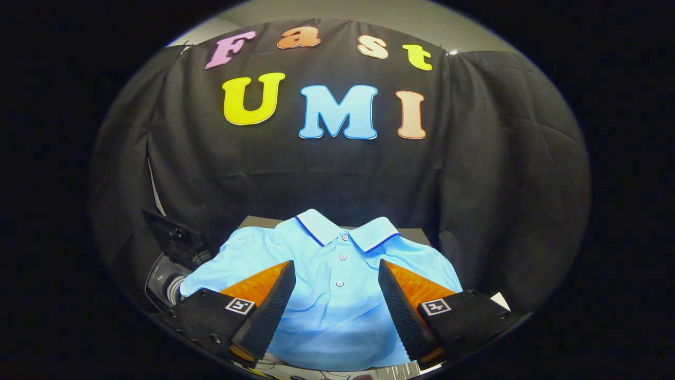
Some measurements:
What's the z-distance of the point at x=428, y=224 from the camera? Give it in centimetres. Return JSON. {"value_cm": 93.1}
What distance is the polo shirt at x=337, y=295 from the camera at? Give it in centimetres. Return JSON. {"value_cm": 17.2}
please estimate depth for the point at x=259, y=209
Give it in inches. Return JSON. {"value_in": 32.2}
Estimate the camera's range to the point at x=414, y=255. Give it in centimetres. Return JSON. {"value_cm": 22.9}
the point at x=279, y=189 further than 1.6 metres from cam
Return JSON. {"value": false}
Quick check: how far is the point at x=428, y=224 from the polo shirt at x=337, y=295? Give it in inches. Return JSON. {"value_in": 36.3}
